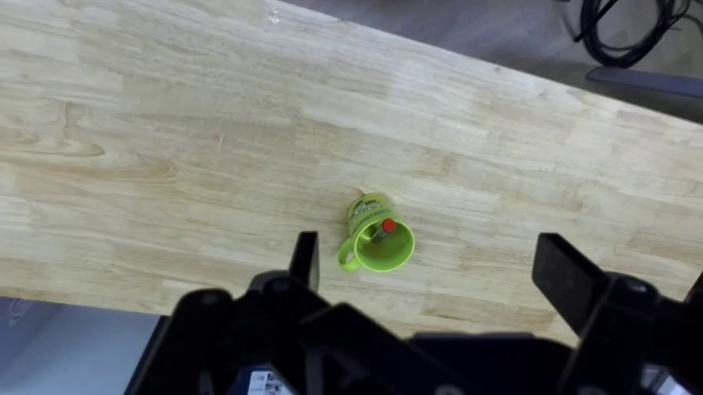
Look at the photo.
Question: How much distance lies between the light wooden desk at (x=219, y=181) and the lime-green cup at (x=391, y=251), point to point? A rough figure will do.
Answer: Straight line: 27 centimetres.

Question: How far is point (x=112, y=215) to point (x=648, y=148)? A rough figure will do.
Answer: Around 84 centimetres, point to point.

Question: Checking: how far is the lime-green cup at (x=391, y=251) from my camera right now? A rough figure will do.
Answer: I'd say 59 centimetres.

